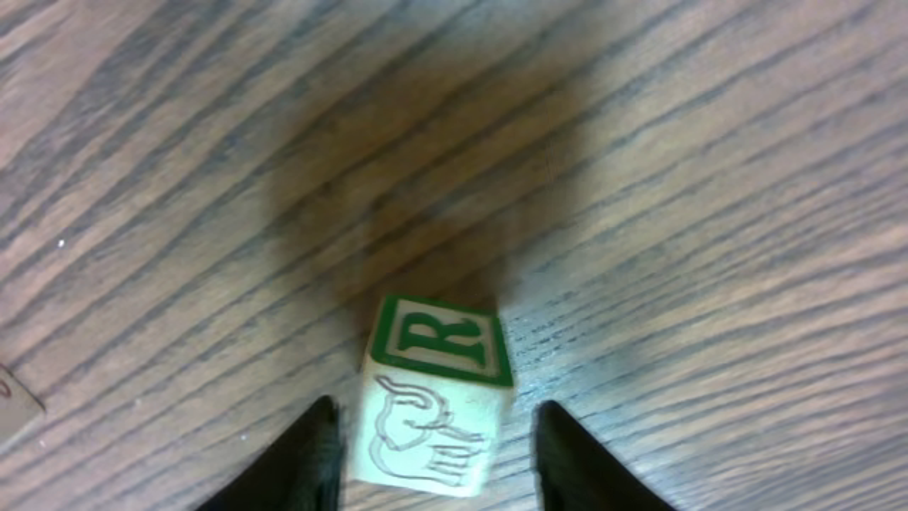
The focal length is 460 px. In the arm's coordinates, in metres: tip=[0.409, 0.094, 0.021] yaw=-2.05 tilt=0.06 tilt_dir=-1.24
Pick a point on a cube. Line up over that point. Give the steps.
Cube: at (436, 398)
Going straight down, the gripper lands at: (449, 422)
Error right in the image: about -0.003 m
Error up in the image: about 0.008 m
Image right, in the arm's axes = (cos(yaw), sin(yaw)) = (cos(-2.05), sin(-2.05)) = (-0.461, -0.887)
Image up, in the arm's axes = (-sin(yaw), cos(yaw)) = (0.887, -0.461)
Move = error right * image right + error up * image up = -0.003 * (-0.461, -0.887) + 0.008 * (0.887, -0.461) = (0.008, -0.001) m
Target = tip + move = (0.409, 0.094) + (0.008, -0.001) = (0.417, 0.093) m
Length of the move = sqrt(0.008^2 + (-0.001)^2) = 0.008 m
Lined up to begin with (within 0.02 m)? 0.008 < 0.02, so yes
